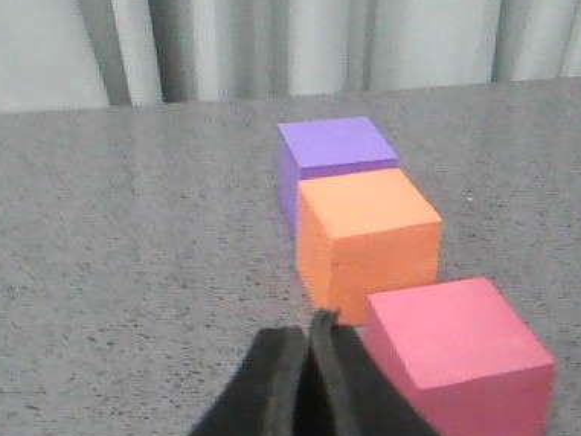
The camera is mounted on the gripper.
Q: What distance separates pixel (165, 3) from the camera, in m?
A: 0.639
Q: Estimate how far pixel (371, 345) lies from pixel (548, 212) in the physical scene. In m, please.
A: 0.225
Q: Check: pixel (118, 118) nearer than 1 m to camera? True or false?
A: true
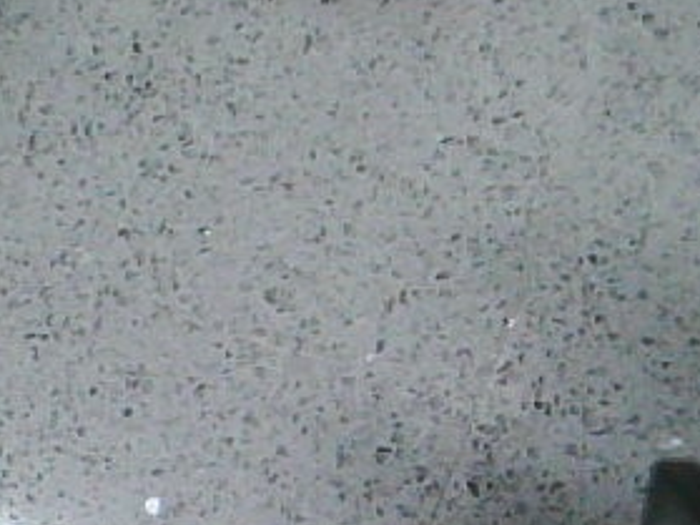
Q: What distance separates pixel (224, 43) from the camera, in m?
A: 0.323
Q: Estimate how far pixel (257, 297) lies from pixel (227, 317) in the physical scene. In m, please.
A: 0.009
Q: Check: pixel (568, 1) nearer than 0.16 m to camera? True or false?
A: false
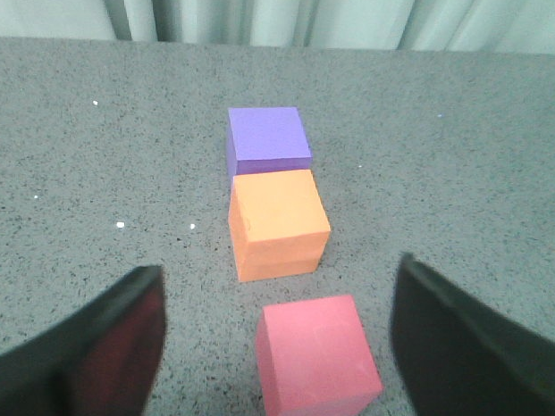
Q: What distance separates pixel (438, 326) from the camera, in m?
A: 0.090
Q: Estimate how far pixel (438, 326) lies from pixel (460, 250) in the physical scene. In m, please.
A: 0.323
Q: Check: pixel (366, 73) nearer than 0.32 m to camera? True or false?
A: false
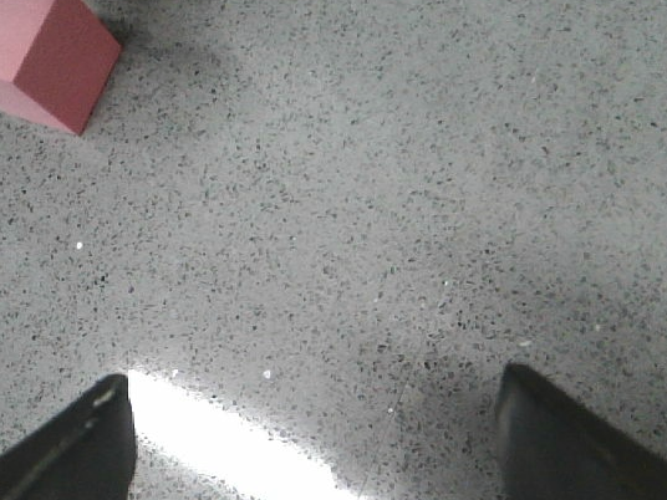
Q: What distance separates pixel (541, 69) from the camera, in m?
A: 0.314
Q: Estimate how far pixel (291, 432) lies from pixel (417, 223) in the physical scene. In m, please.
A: 0.117
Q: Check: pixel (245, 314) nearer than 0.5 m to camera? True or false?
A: true
